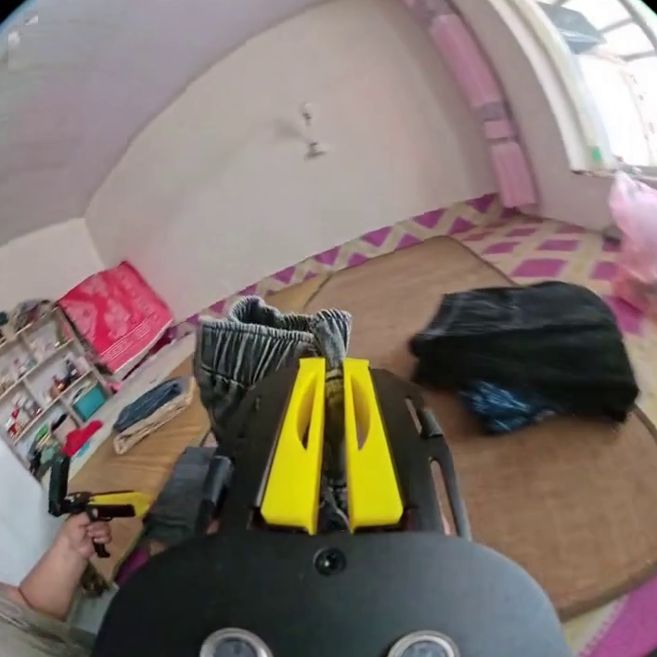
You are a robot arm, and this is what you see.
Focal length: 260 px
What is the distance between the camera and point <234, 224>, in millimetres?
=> That's 2048 mm.
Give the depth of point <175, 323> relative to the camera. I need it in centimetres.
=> Maybe 267.6 cm.
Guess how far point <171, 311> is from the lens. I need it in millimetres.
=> Maybe 2635 mm.
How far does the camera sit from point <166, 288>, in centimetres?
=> It's about 250.2 cm away.
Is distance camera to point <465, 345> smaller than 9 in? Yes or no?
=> no
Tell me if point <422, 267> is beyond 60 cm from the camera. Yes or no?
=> yes
